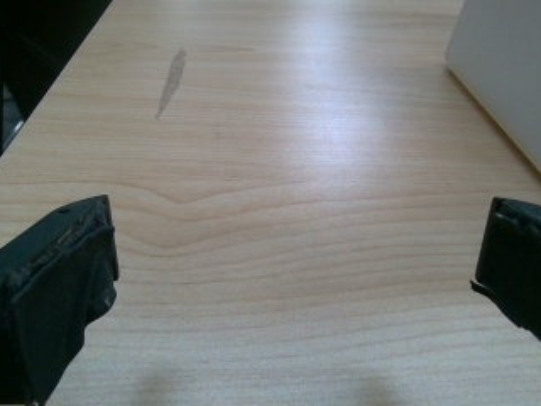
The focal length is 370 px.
How far away from the viewer does point (158, 232) sit in centimetres?
Answer: 15.1cm
distance from camera to point (212, 170) in centimetres?
Answer: 18.0cm
Less than 11cm between the lens and point (338, 97)? Return a boolean.
Answer: False
